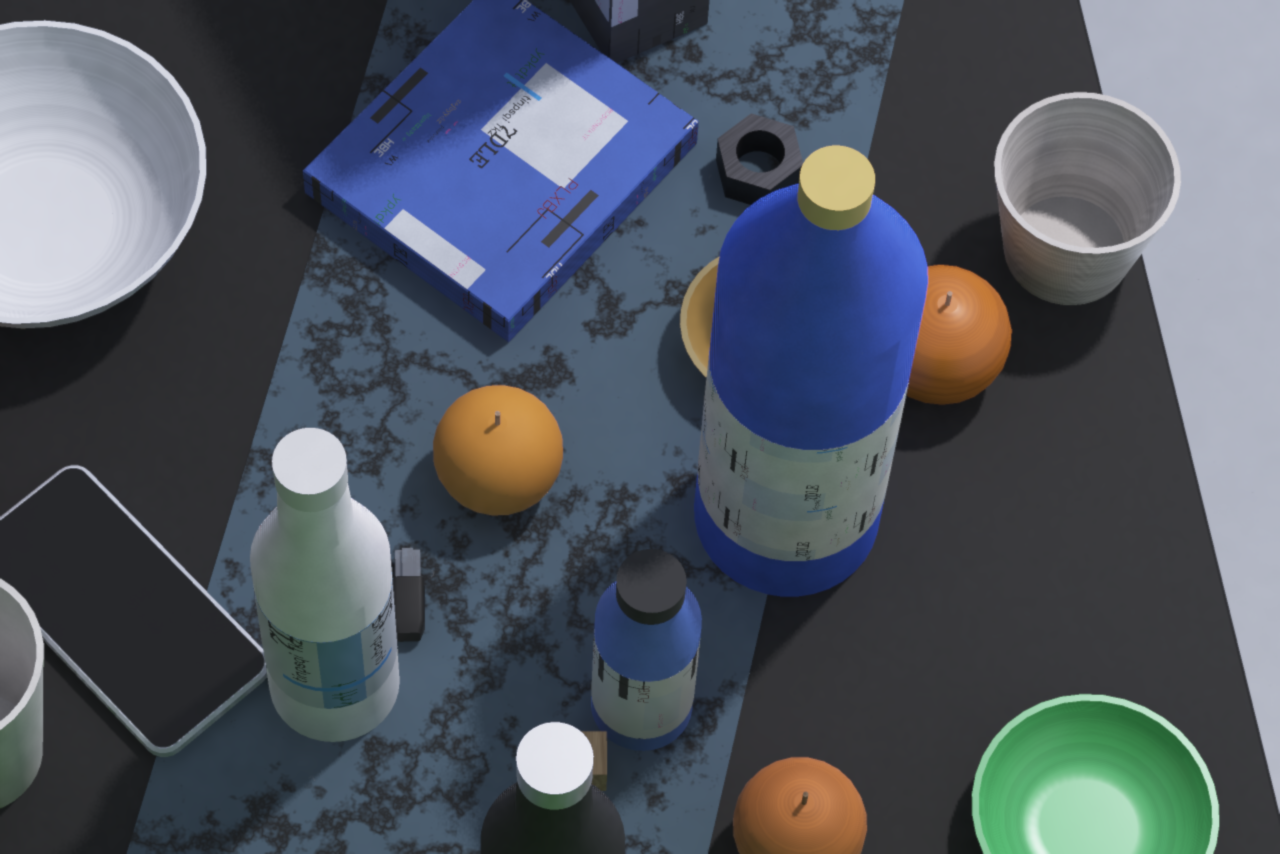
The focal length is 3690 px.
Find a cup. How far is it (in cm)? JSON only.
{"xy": [1081, 193], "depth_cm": 182.3}
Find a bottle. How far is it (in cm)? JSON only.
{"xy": [807, 378], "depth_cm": 153.1}
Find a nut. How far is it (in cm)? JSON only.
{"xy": [758, 140], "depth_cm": 182.7}
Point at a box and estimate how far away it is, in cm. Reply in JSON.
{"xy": [501, 160], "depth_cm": 180.4}
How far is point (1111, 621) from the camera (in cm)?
172.8
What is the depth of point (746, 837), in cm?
163.2
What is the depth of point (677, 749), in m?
1.692
